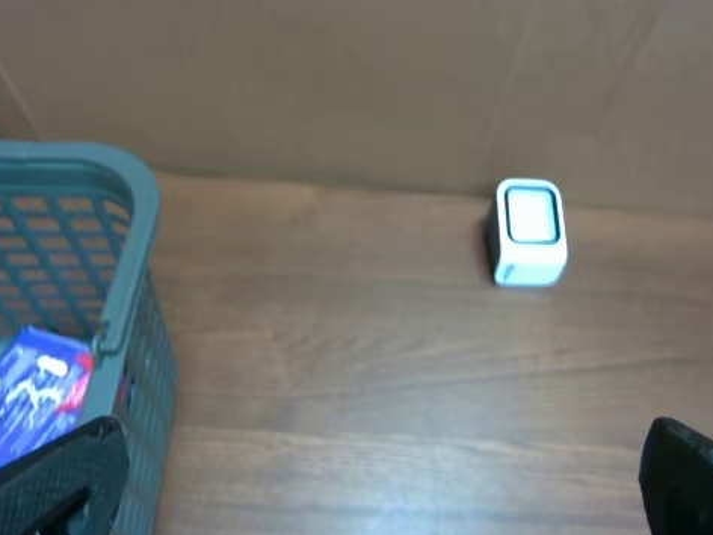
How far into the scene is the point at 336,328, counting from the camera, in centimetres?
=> 61.6 centimetres.
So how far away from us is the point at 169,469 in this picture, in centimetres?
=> 51.1 centimetres.
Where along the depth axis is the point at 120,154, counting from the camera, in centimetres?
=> 36.5 centimetres.
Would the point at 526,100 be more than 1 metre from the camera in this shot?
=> No.
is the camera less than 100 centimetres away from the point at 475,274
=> Yes.
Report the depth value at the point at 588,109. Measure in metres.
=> 0.632 metres.
